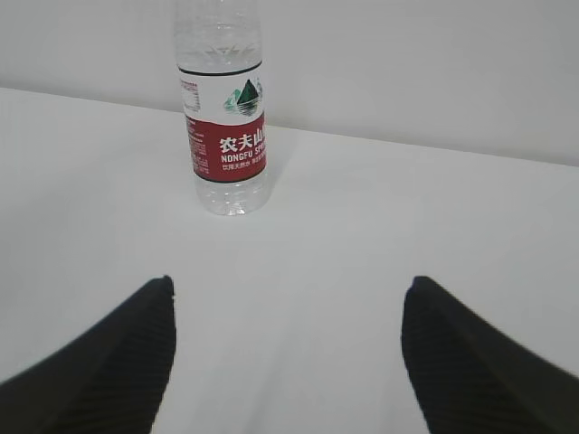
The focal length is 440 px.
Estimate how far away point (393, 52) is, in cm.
45.2
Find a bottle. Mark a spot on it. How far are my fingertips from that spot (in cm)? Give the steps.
Where the fingertips would meet: at (287, 293), depth ~ 12.1 cm
Bottle: at (218, 32), depth ~ 30.4 cm
Ahead = object depth - fingertip depth = 30.4 - 12.1 = 18.3 cm
Right of the fingertips ~ -4.9 cm
Down from the fingertips ~ -14.1 cm
Distance = sqrt(ahead**2 + right**2 + down**2) = sqrt(18.3**2 + (-4.9)**2 + (-14.1)**2) = 23.6 cm
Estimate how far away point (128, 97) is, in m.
0.59
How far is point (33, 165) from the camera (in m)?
0.45
